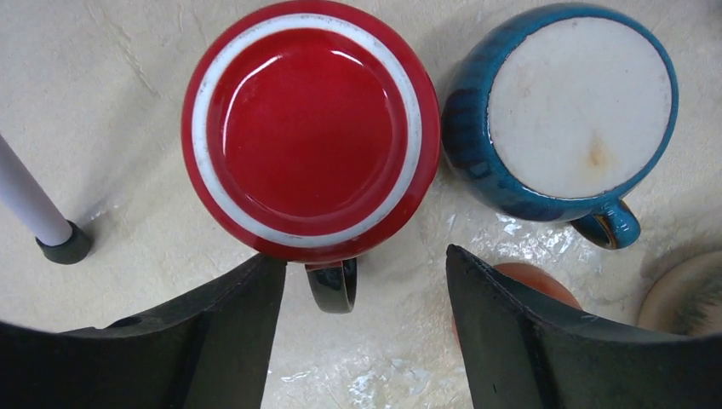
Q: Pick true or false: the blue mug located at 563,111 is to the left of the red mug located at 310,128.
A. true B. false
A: B
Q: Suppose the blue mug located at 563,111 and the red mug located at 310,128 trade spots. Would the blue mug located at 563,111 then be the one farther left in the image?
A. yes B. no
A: A
